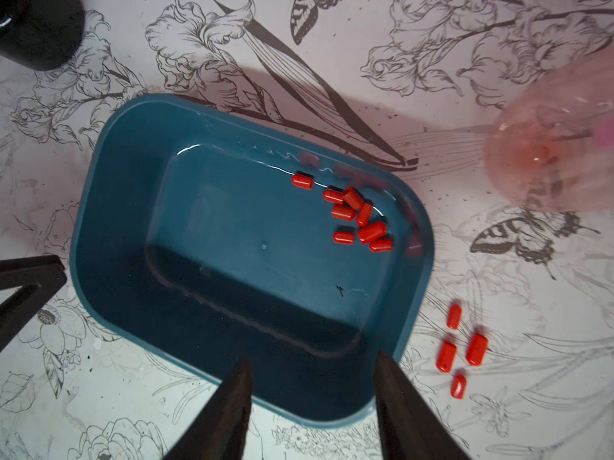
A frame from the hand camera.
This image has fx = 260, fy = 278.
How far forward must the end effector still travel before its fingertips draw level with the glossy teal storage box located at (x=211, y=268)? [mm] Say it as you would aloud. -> One hundred thirty-eight millimetres
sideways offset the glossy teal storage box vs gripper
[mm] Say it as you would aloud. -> Ninety-nine millimetres left
